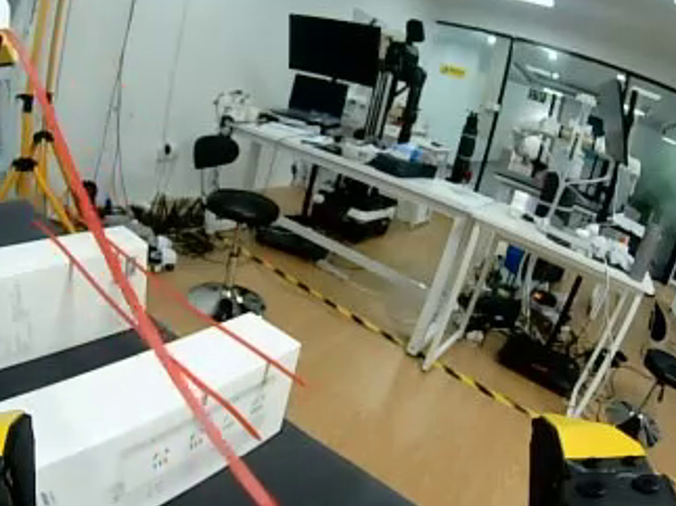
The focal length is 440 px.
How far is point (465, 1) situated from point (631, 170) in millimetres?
3542

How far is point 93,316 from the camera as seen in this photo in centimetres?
42.9

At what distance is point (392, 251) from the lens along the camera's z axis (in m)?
3.284

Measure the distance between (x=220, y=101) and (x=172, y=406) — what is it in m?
2.332

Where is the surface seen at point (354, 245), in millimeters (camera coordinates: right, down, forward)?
(123, -53, 3229)

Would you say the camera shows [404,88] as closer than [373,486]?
No

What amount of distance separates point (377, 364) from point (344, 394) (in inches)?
11.03

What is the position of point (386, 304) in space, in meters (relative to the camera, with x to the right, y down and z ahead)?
(0.270, 0.285, 2.446)

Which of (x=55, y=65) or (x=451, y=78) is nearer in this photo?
(x=55, y=65)

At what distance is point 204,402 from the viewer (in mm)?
281

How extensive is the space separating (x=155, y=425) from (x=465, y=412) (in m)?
1.691

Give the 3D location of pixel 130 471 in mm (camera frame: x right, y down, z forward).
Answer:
(-131, 147, 242)

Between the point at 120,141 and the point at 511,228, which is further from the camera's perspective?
the point at 120,141

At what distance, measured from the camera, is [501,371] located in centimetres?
204.8

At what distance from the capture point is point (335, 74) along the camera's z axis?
2.410 meters

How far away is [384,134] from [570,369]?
7.262 feet

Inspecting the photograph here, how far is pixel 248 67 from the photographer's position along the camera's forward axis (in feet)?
10.371

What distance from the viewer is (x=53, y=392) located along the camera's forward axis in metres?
0.232

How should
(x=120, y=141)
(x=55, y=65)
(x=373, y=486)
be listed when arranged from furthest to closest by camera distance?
1. (x=120, y=141)
2. (x=55, y=65)
3. (x=373, y=486)

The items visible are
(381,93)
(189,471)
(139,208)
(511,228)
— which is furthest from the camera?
(381,93)

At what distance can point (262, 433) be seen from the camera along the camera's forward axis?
374 mm

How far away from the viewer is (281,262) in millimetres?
2617

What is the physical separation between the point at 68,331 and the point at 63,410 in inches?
8.67
